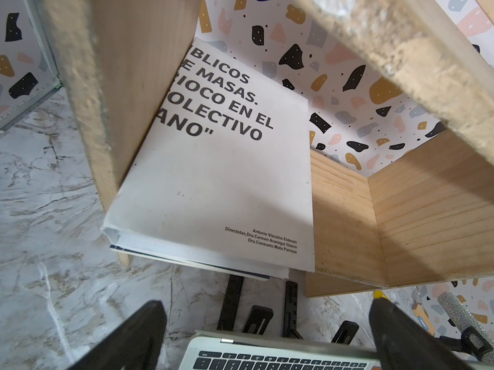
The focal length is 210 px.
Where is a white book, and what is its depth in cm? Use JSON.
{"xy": [212, 204], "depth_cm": 15.7}
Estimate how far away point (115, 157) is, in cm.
11.7
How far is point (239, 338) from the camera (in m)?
0.248
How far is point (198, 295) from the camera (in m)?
0.385
